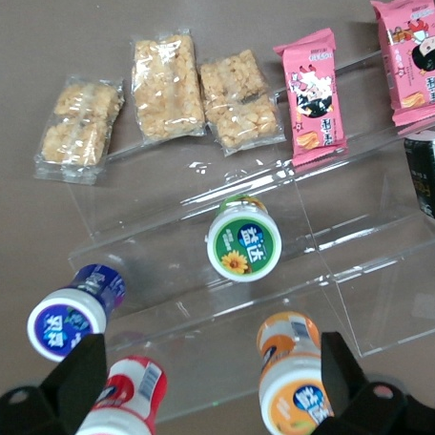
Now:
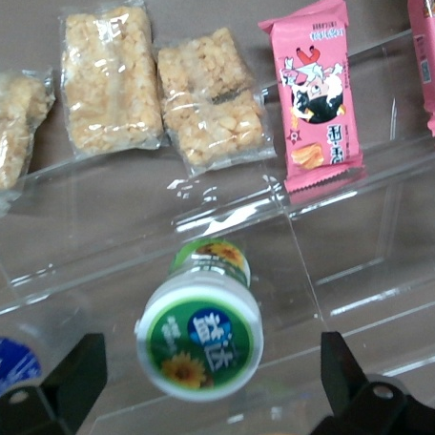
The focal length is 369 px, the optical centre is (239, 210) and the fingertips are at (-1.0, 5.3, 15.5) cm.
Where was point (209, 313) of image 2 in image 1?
[250, 227]
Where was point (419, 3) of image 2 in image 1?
[384, 34]
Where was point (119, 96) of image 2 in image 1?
[174, 99]
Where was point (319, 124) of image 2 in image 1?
[315, 118]
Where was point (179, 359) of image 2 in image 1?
[232, 255]
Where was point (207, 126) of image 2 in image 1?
[238, 119]
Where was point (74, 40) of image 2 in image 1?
[141, 59]
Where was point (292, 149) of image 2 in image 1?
[297, 135]
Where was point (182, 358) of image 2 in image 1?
[234, 254]
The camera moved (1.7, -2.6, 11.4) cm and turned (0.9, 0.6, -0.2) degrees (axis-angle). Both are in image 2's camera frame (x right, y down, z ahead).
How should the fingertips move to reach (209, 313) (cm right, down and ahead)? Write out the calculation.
Same point in image 1: (250, 227)
Lens distortion: small
Without the rotation = (250, 227) rotated by (-0.9, -0.6, 0.2) degrees = (246, 233)
Disparity in y = 233 - 313 = -80 px
Pixels from centre = 233 - 210 = 23 px
Depth = (focal length * move down - pixels from centre * move ahead) / disparity = (369 * (-2.6) - 23 * 11.4) / (-80) = (-959.4 - 262.2) / (-80) = -1221.6 / (-80) = 15.3 cm
Right of the camera = (x - centre x) * depth / focal length = (209 - 239) * 15.3 / 369 = -1.2 cm
Down from the camera = (y - centre y) * depth / focal length = (313 - 210) * 15.3 / 369 = 4.3 cm
Offset = (right, down, depth) - fingertips = (-1.2, 4.3, 15.3) - (-1.0, 5.3, 15.5) = (-0.2, -1.0, -0.2) cm
Between the fingers? maybe
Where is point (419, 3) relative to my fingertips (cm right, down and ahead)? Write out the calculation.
Same point in image 1: (384, 34)
Lens distortion: small
Without the rotation = (384, 34) rotated by (-0.9, -0.6, 0.2) degrees = (379, 42)
Disparity in x = 379 - 419 = -40 px
Pixels from centre = 379 - 239 = 140 px
Depth = (focal length * move right - pixels from centre * move ahead) / disparity = (369 * 1.7 - 140 * 11.4) / (-40) = (627.3 - 1596) / (-40) = -968.7 / (-40) = 24.2 cm
Right of the camera: about 12.0 cm
Down from the camera: about -13.7 cm
Offset = (right, down, depth) - fingertips = (12.0, -13.7, 24.2) - (-1.0, 5.3, 15.5) = (13.0, -19.0, 8.7) cm
Between the fingers? no
